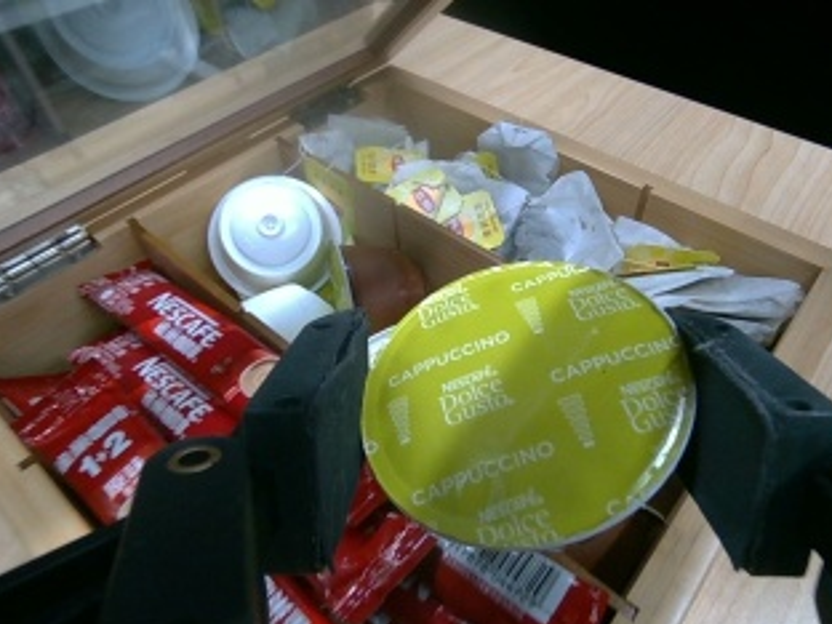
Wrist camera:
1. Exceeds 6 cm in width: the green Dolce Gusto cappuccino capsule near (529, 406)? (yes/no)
No
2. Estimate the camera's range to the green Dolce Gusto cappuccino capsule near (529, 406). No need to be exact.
Roughly 8 cm.
